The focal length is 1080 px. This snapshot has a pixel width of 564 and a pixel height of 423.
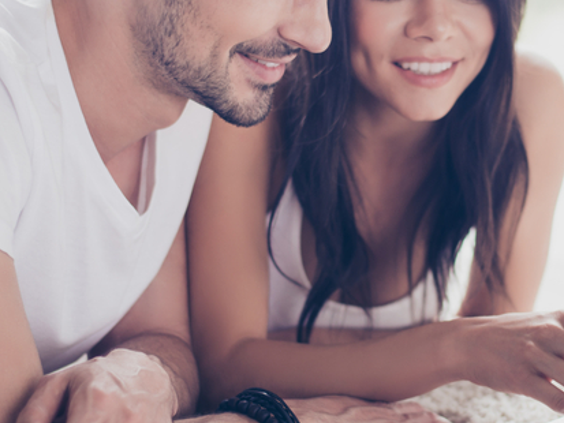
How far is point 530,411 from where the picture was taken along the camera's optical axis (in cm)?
140

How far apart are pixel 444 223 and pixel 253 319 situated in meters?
0.37

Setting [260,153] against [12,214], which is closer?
[12,214]

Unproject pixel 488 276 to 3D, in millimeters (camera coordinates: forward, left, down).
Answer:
(1646, -317, 101)

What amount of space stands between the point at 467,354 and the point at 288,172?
426 millimetres

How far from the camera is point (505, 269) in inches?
66.2

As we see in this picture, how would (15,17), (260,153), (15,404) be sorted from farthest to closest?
1. (260,153)
2. (15,17)
3. (15,404)

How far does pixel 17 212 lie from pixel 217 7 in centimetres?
32

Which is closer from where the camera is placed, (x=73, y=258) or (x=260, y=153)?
(x=73, y=258)

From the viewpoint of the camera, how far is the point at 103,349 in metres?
1.50

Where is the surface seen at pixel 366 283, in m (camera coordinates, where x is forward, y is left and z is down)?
(1.66, -0.13, 0.11)

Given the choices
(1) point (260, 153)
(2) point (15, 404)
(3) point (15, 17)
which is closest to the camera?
(2) point (15, 404)

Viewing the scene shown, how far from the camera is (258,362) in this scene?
142cm

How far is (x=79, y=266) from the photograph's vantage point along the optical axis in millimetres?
1259

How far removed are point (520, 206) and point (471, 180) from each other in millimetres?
102

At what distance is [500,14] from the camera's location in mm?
1527

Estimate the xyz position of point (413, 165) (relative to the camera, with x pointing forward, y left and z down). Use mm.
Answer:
(1720, -210, -73)

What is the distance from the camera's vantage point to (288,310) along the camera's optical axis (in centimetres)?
169

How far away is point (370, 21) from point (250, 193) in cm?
29

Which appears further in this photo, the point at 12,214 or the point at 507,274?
the point at 507,274

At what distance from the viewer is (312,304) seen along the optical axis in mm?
1623

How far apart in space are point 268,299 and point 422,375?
327mm

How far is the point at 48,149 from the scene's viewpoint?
45.2 inches
